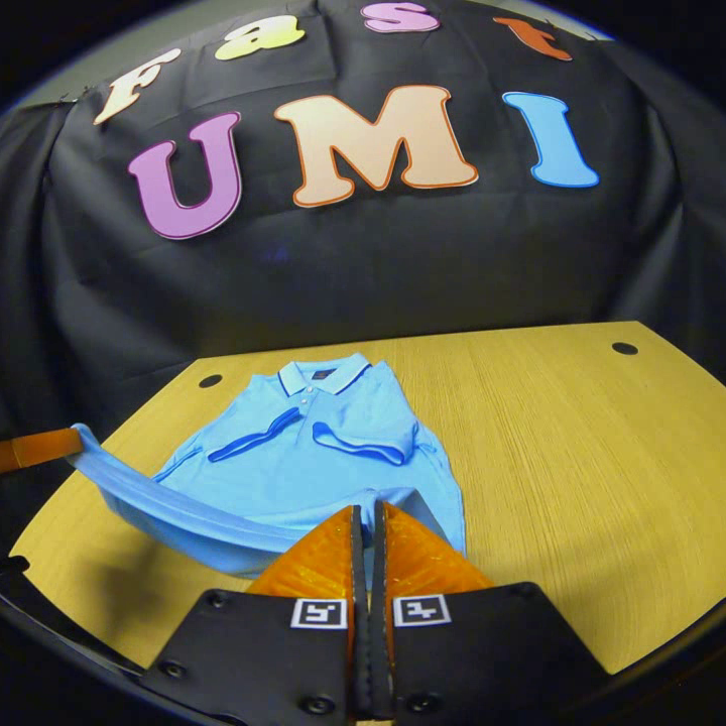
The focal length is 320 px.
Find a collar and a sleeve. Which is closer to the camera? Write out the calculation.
Collar: at (349, 366), depth ≈ 56.0 cm
Sleeve: at (371, 430), depth ≈ 37.6 cm
Compare the depths: 37.6 < 56.0
Closer to the camera: sleeve
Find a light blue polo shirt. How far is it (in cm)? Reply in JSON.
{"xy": [318, 445], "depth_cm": 38.5}
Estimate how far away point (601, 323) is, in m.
0.575
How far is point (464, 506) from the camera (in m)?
0.267
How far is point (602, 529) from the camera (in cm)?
19.5
